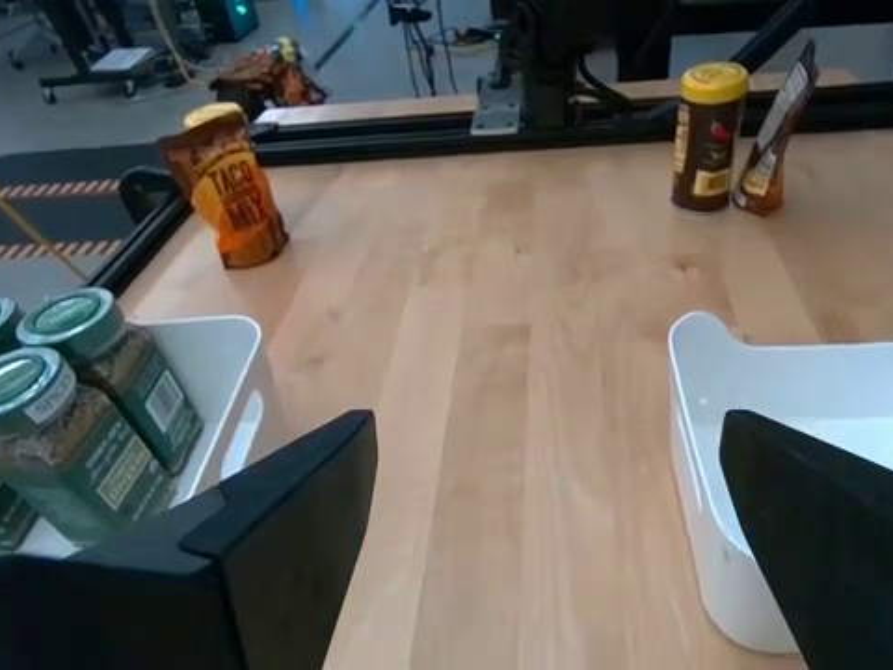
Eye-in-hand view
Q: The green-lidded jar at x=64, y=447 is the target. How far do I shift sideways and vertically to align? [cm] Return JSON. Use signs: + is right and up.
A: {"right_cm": -20.2, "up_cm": -8.0}
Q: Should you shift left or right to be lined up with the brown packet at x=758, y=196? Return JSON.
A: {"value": "right"}
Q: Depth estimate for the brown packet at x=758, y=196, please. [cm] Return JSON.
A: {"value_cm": 48.6}
